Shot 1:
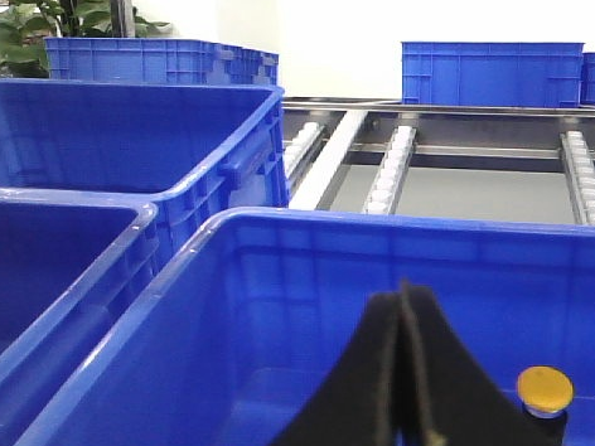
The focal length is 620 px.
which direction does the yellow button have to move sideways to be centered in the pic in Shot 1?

Left.

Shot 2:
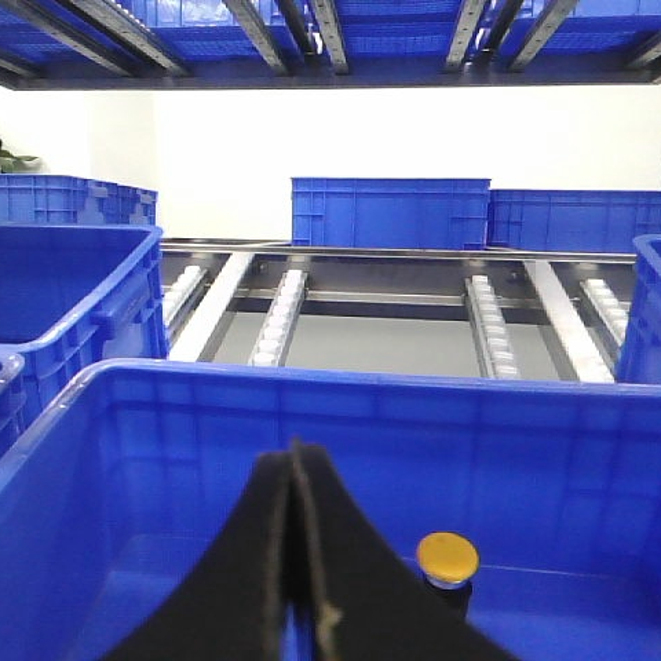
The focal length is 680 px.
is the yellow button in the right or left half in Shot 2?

Right.

